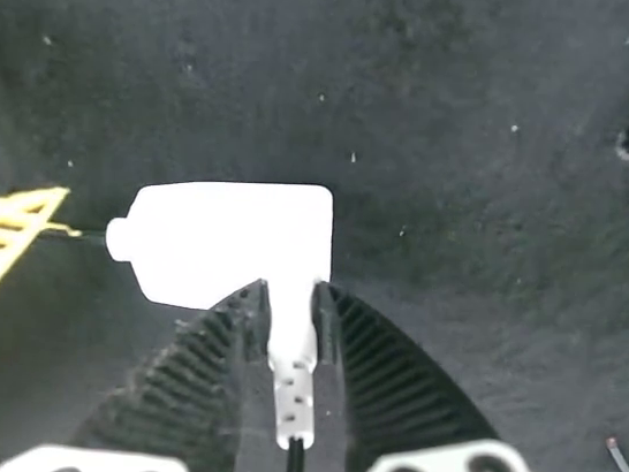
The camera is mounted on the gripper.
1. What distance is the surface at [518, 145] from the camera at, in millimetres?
121
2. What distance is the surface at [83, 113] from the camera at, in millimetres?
128
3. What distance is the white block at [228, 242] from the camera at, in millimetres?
135
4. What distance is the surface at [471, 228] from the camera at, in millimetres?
136
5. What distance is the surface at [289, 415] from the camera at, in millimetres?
126
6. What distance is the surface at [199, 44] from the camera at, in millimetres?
115
